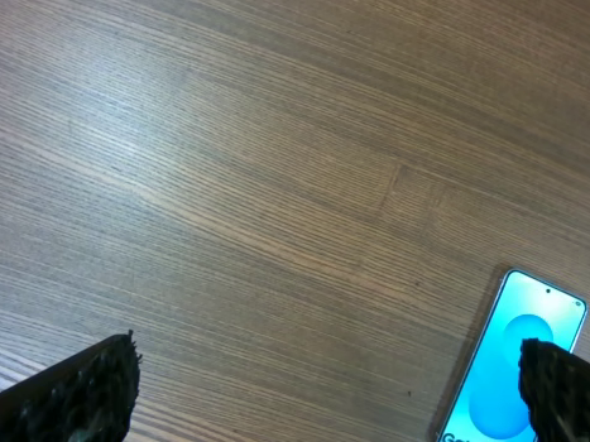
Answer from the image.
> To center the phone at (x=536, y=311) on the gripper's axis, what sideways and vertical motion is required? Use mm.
right: 149mm, then down: 126mm
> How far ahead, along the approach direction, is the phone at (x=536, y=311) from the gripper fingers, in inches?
6.8in
